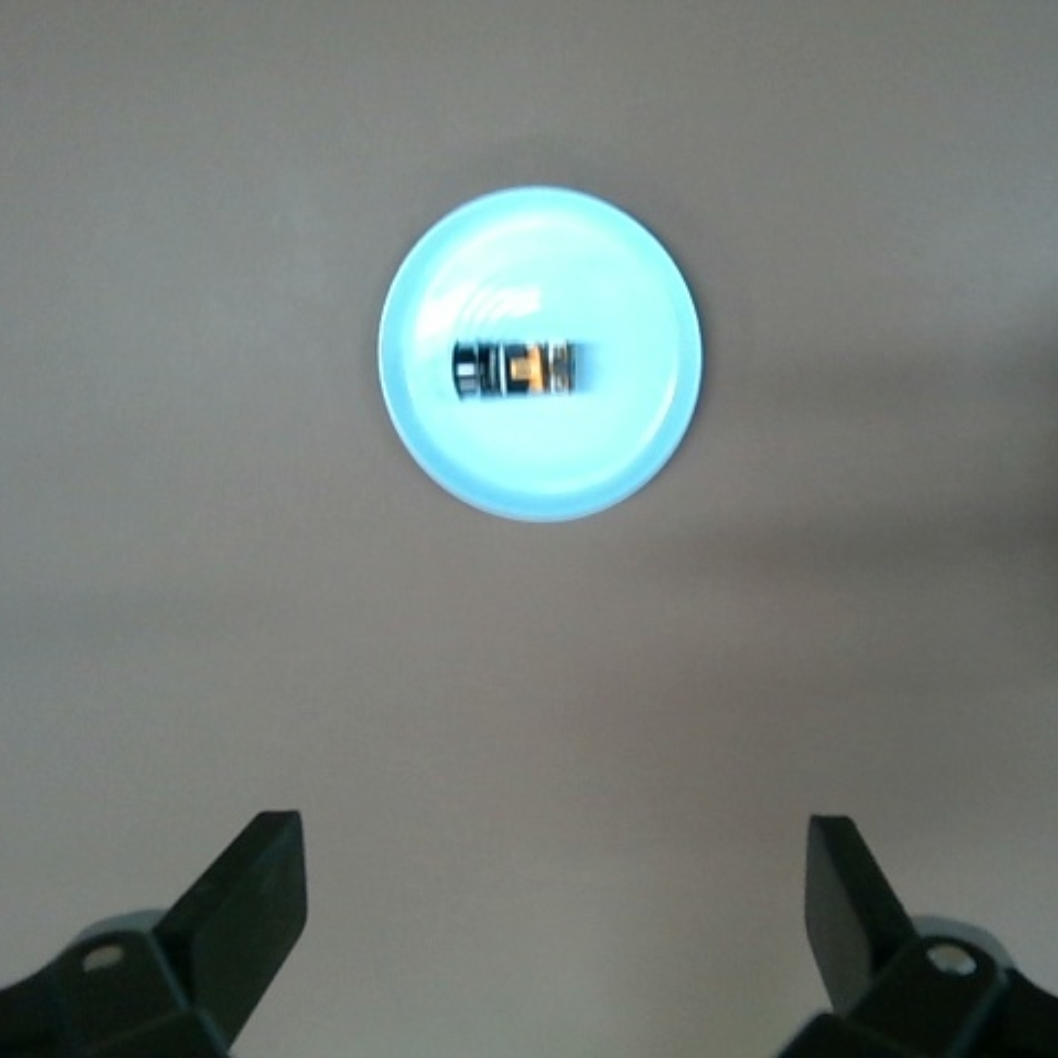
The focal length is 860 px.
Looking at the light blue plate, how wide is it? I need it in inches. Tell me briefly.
Looks like 7.3 in.
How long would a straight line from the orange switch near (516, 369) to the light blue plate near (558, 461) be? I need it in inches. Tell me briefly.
About 2.5 in.
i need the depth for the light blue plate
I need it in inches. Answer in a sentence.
I'd estimate 20.2 in.
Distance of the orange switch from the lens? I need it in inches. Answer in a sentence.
It's 18.8 in away.
